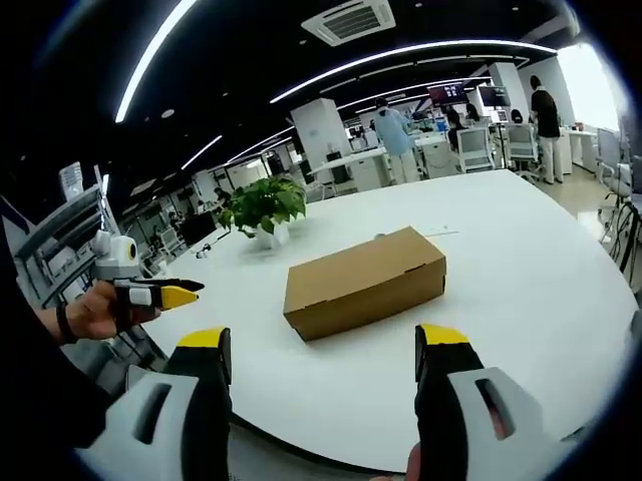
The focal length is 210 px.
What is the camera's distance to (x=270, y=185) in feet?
2.644

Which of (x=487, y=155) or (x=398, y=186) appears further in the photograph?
(x=487, y=155)

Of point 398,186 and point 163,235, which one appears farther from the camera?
point 163,235

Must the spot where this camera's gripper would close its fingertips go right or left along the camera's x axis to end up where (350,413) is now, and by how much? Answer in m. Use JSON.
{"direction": "right", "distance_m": 0.029}

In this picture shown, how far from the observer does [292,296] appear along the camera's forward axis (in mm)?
378

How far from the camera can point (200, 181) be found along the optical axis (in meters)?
5.141

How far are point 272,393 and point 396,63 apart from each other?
544.3 centimetres

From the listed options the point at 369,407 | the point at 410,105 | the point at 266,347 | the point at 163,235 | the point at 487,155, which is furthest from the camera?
the point at 410,105

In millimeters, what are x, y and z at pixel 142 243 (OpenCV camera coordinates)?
(-5117, 171, 4436)

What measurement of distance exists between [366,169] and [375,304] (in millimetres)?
3124

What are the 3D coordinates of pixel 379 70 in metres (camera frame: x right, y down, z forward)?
(1.339, -3.872, 3.649)

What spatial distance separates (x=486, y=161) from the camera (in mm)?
1904

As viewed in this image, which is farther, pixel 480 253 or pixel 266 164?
pixel 266 164

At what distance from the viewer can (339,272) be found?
1.300 feet

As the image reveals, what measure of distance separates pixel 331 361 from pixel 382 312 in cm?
12.7

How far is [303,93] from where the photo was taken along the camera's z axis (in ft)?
14.316

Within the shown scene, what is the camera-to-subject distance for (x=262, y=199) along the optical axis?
2.527ft

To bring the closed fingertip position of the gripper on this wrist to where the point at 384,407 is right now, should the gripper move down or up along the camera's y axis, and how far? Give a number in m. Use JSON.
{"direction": "down", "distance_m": 0.179}

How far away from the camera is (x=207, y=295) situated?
70.5 cm

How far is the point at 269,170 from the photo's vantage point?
17.298 ft

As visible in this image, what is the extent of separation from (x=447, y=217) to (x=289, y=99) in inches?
207.17

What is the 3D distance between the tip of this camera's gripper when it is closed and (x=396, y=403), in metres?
0.212

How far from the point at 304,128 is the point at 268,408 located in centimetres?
612.4

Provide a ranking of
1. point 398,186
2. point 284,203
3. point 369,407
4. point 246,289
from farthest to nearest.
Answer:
point 398,186 → point 284,203 → point 246,289 → point 369,407

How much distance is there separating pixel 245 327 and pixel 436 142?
3067mm

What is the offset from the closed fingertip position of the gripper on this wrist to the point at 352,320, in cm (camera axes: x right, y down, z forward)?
(4.4, 9.4, 22.9)

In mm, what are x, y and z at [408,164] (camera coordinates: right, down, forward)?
(1187, -990, 2607)
